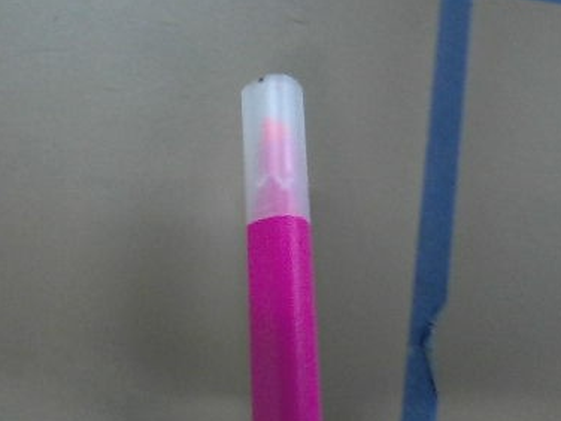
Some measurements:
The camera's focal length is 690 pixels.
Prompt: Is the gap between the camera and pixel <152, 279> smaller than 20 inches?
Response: yes

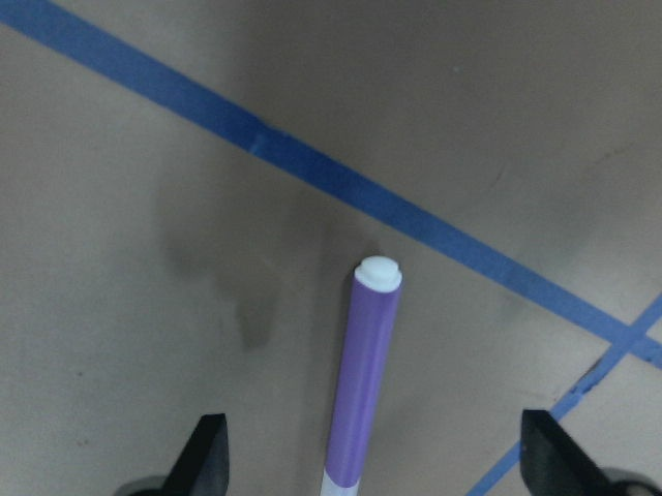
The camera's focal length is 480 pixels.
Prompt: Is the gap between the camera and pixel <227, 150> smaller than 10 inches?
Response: yes

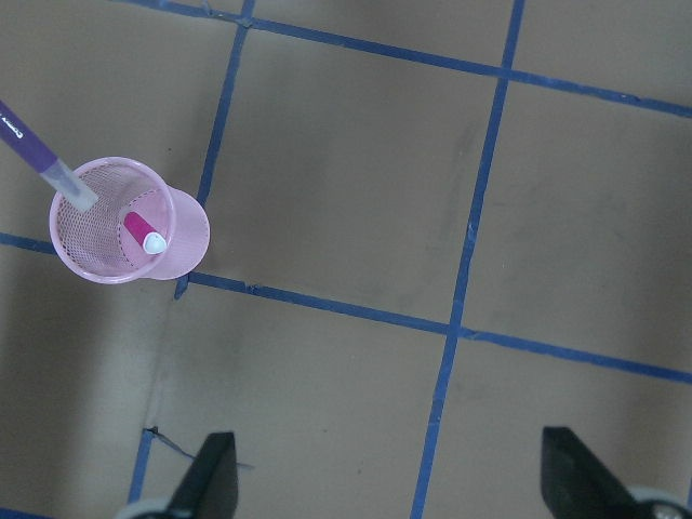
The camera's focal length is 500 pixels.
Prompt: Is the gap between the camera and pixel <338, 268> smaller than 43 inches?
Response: yes

